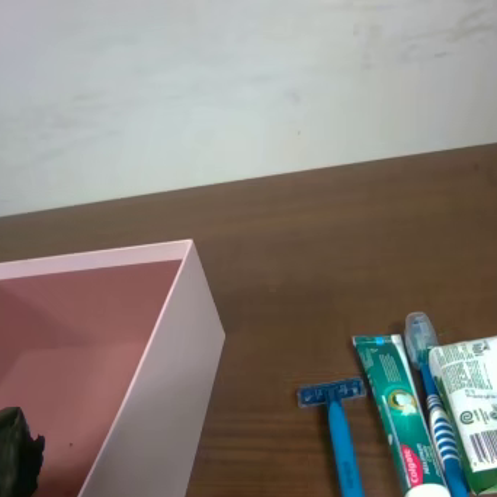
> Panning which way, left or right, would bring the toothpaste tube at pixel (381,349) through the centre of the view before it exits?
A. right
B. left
A
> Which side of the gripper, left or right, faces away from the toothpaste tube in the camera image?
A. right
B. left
B
